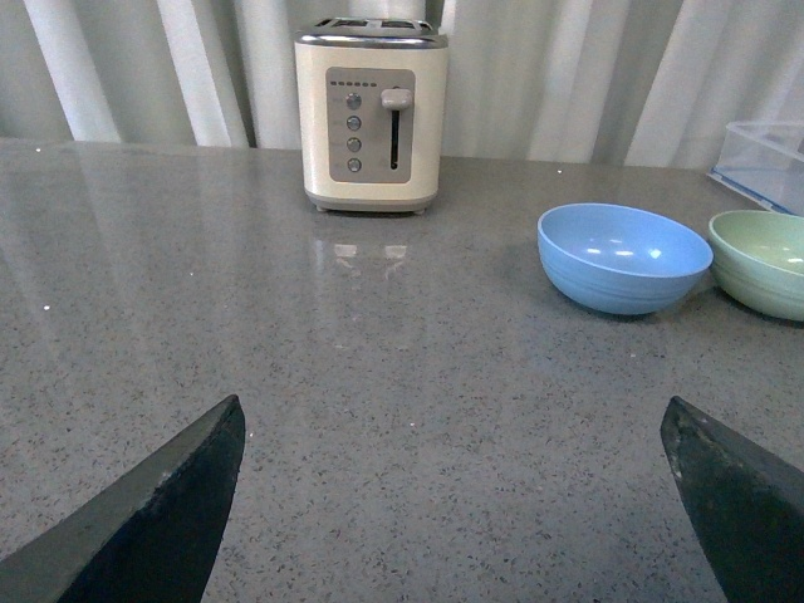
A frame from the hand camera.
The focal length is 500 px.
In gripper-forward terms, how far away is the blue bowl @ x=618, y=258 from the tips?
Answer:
366 millimeters
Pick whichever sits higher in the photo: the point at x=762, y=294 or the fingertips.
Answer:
the point at x=762, y=294
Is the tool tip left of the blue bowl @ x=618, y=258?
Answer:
yep
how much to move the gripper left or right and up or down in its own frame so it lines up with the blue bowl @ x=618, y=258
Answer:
202 millimeters right; 130 millimeters down
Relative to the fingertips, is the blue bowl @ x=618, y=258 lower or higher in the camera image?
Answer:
higher
